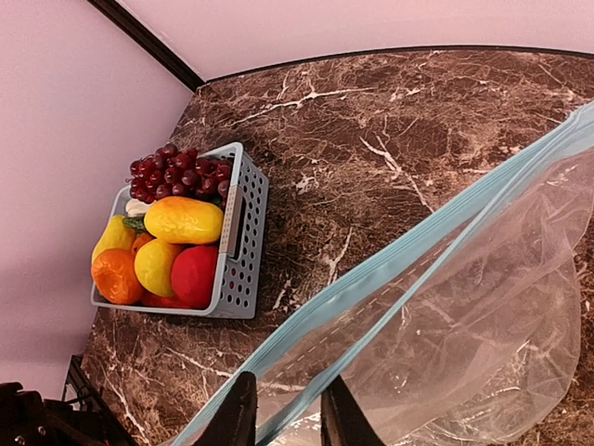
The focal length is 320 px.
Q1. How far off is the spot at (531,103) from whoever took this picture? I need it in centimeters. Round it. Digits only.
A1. 28

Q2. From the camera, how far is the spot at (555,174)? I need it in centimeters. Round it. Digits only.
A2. 24

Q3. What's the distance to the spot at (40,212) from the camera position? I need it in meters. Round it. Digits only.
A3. 0.49

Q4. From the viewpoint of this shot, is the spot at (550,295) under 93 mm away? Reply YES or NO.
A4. NO

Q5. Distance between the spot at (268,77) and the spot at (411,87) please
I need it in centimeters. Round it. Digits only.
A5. 28

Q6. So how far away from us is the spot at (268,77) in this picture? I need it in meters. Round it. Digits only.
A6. 0.55

